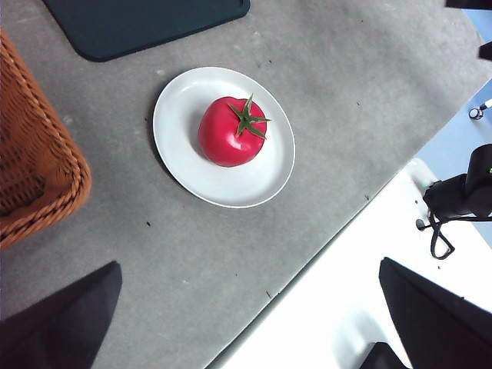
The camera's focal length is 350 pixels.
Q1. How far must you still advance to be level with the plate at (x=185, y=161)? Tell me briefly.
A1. The plate at (x=185, y=161): 28.9 cm.

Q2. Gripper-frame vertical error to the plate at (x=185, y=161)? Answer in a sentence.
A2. Go 4.7 cm down.

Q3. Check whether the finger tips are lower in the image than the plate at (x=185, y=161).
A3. Yes.

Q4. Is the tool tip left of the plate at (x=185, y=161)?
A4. No

